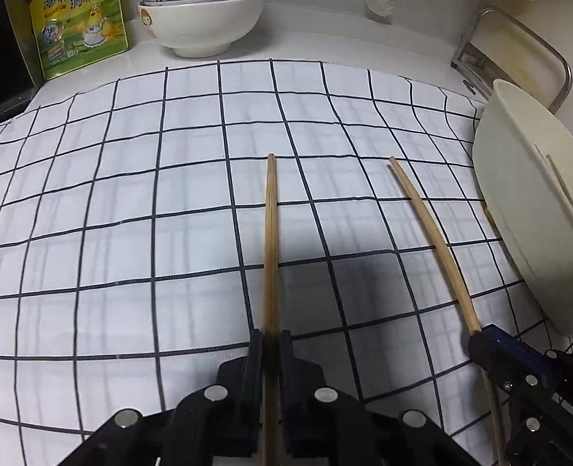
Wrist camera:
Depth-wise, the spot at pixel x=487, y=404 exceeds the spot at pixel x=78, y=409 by 3.0cm.
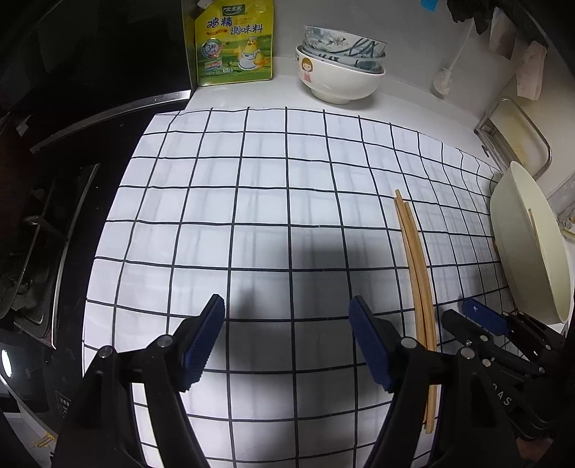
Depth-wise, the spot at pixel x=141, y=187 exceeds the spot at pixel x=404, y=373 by 12.3cm.
